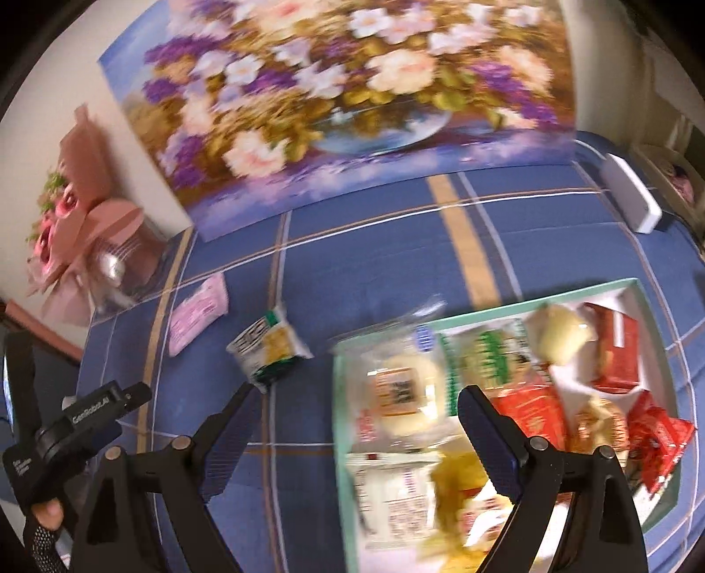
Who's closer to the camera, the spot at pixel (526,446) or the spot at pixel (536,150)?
the spot at pixel (526,446)
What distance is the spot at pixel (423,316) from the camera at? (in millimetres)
229 mm
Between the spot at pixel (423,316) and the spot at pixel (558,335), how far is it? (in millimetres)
116 mm
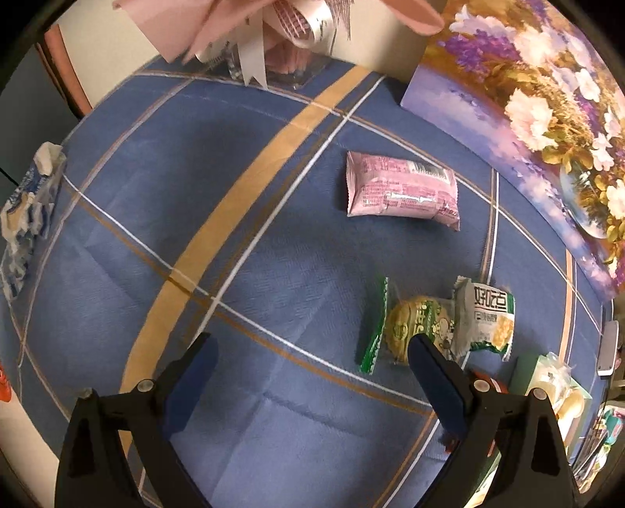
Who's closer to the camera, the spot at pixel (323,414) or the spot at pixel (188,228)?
the spot at pixel (323,414)
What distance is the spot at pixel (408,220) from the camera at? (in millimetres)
191 mm
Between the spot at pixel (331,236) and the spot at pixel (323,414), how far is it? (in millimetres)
131 mm
